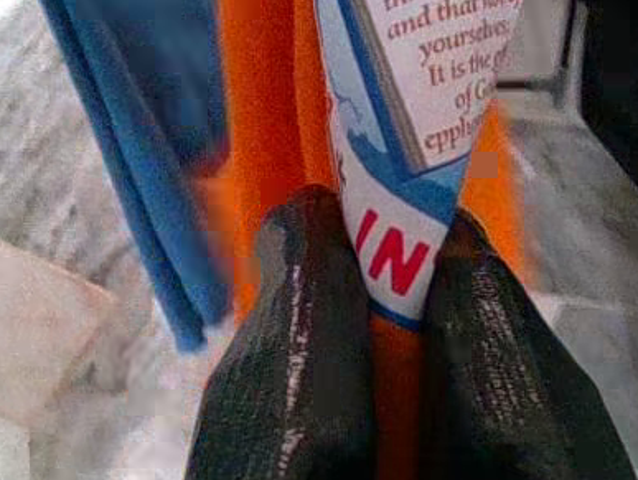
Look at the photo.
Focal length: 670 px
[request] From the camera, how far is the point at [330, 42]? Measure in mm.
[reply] 66 mm
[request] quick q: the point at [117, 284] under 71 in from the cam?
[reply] yes
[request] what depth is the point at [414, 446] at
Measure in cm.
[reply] 7.1 cm
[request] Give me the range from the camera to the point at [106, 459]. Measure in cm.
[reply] 80.6 cm
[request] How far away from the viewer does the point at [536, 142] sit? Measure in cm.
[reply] 97.4 cm
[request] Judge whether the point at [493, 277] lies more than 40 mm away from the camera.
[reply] yes
